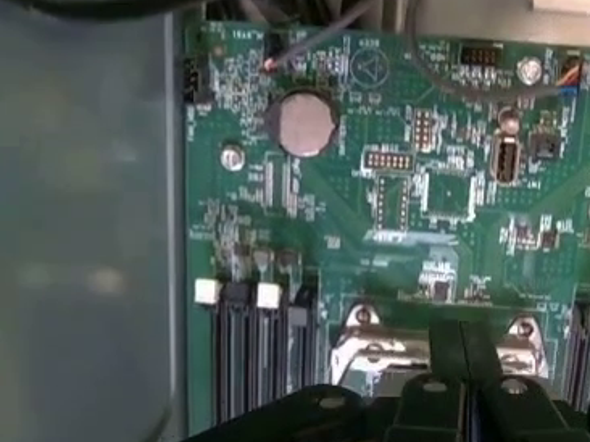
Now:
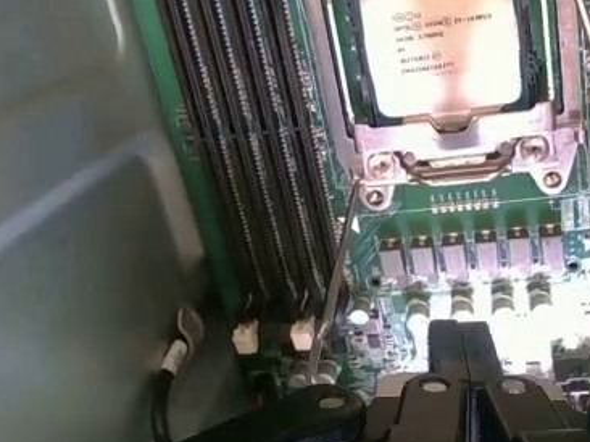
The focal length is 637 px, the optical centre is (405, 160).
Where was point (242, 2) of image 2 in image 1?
[282, 385]
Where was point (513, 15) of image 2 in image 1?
out of view
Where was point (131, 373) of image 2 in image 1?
out of view
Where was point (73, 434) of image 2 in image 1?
out of view
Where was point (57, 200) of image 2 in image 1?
out of view
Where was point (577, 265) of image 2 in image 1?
out of view
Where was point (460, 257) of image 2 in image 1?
out of view
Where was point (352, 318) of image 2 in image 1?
out of view
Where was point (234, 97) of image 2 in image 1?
out of view
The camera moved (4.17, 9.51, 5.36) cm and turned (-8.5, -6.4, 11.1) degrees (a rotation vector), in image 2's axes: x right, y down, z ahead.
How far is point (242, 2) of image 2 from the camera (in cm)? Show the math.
Match in image 1: (282, 385)
Lens distortion: small
Without the rotation = (282, 385) rotated by (8.5, 6.4, -11.1) degrees = (392, 293)
Disparity in y = 293 - 2 = 291 px
Pixels from centre = 293 - 160 = 133 px
Depth = (focal length * move down - pixels from centre * move ahead) / disparity = (637 * 9.51 - 133 * 5.36) / 291 = (6057.87 - 712.88) / 291 = 5344.99 / 291 = 18.4 cm
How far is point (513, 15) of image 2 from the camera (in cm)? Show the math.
Match in image 1: out of view, so can't triangulate
Depth ~ 17.2 cm
